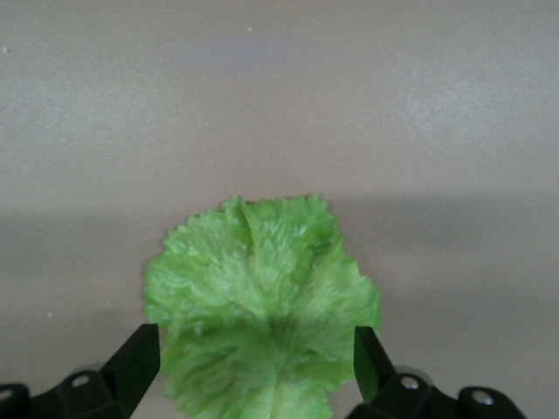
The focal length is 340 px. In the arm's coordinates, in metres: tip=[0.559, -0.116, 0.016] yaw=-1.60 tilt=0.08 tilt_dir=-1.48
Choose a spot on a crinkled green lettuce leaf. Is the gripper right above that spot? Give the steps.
Crinkled green lettuce leaf: at (258, 297)
Spot straight below the gripper: (259, 324)
Error right in the image ≈ 0.000 m
Error up in the image ≈ 0.014 m
Image right, in the arm's axes = (cos(yaw), sin(yaw)) = (cos(-1.60), sin(-1.60)) = (-0.029, -1.000)
Image up, in the arm's axes = (-sin(yaw), cos(yaw)) = (1.000, -0.029)
Move = error right × image right + error up × image up = 0.000 × (-0.029, -1.000) + 0.014 × (1.000, -0.029) = (0.014, 0.000) m
Target = tip + move = (0.559, -0.116) + (0.014, 0.000) = (0.573, -0.116) m
Distance to move = √(0.014² + 0.000²) = 0.014 m
Lined up (within 0.02 m)? 0.014 < 0.02, so yes
